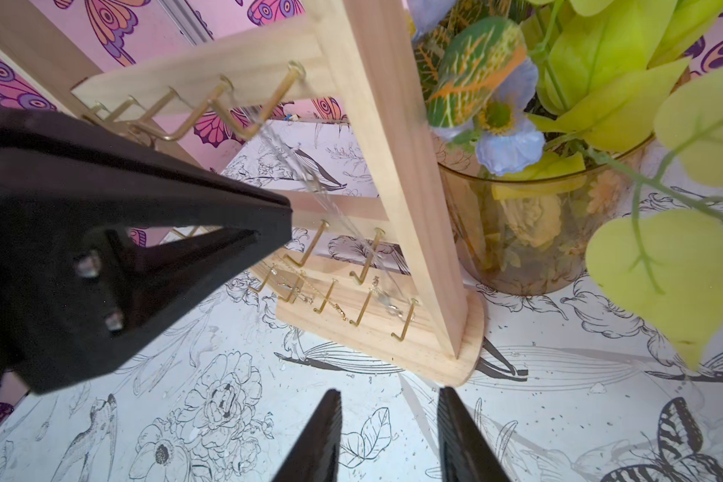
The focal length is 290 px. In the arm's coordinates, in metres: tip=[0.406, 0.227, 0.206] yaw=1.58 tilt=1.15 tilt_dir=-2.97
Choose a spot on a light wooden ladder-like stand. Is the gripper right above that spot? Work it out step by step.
Light wooden ladder-like stand: at (345, 44)
Where the gripper would land: (466, 451)
Offset right in the image: about 0.014 m, ignoring height (the point only appears left of the landing spot because of the viewpoint)
Offset up in the image: about 0.067 m
Image right, in the arm's axes = (cos(yaw), sin(yaw)) = (cos(1.58), sin(1.58)) = (-0.009, 1.000)
Image up, in the arm's axes = (-sin(yaw), cos(yaw)) = (-1.000, -0.009)
Move = offset right * image right + offset up * image up = 0.014 * (-0.009, 1.000) + 0.067 * (-1.000, -0.009) = (-0.067, 0.013) m
New position = tip + move = (0.406, 0.227) + (-0.067, 0.013) = (0.339, 0.240) m
Distance to move = sqrt((-0.067)^2 + 0.013^2) = 0.068 m
Lined up (within 0.02 m)? 0.068 >= 0.02, so no
